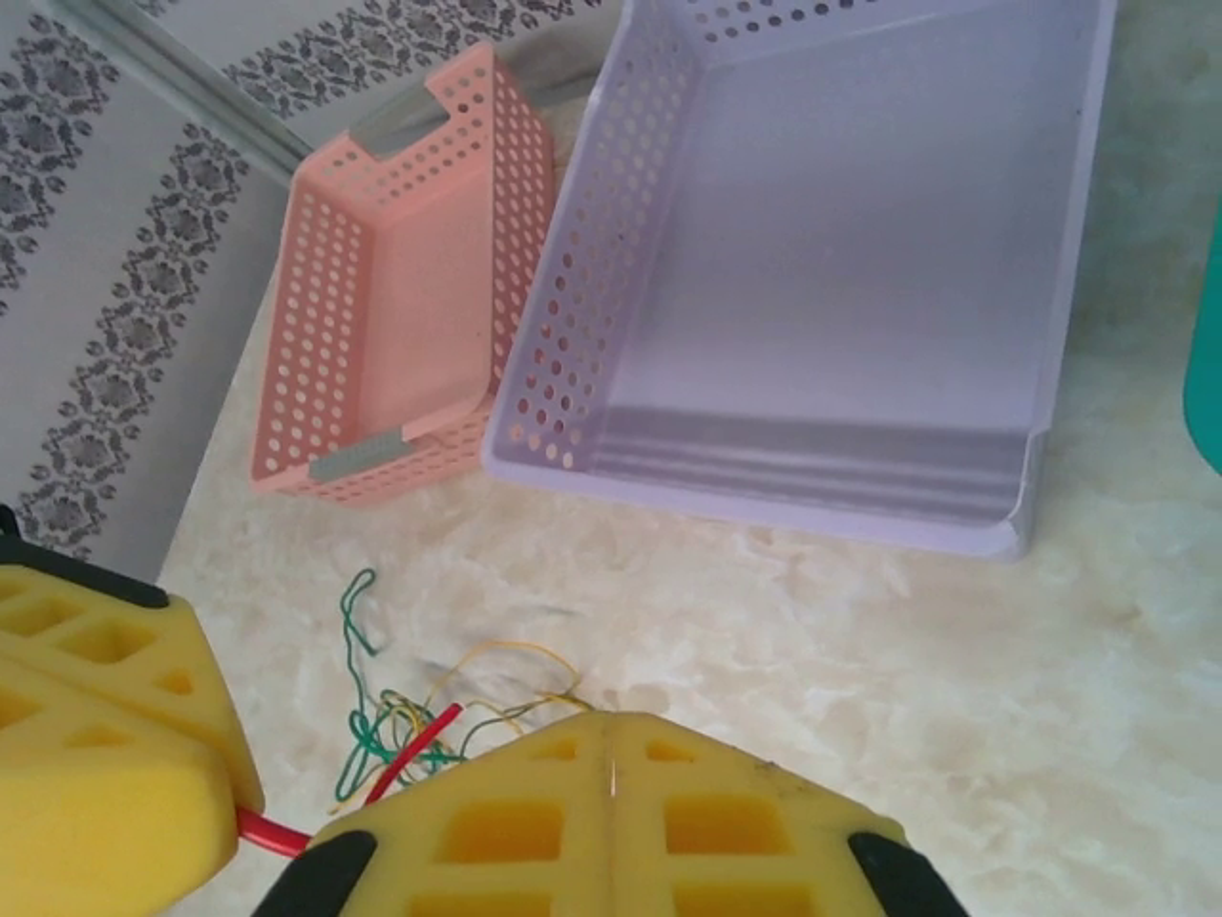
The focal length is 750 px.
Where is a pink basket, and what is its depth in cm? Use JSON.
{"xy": [409, 249], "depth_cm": 62.3}
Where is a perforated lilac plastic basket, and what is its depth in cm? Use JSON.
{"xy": [795, 319], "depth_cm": 40.8}
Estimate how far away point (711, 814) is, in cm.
7.2
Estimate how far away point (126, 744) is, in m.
0.086
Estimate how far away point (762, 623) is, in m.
0.365
